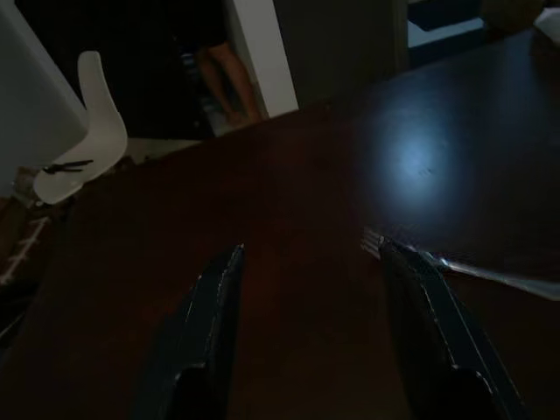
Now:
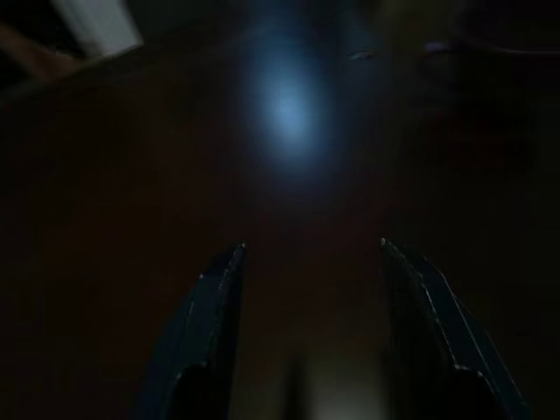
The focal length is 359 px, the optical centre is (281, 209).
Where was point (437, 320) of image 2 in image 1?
on the gripper
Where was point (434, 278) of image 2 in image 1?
on the gripper
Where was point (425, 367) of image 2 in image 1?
on the gripper
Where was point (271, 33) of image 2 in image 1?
[446, 105]
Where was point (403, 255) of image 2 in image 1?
on the gripper
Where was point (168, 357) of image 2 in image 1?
on the gripper
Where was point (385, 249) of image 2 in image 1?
on the gripper
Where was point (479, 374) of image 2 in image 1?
on the gripper
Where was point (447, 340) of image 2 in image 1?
on the gripper
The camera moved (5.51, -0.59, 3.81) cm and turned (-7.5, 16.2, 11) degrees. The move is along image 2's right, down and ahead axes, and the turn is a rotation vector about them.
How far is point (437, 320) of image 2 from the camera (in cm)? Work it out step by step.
In image 1: it moves with the camera, so can't triangulate
Depth by eye ≈ 7.3 cm
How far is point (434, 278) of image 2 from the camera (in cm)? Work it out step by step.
In image 1: it moves with the camera, so can't triangulate
Depth by eye ≈ 8.4 cm
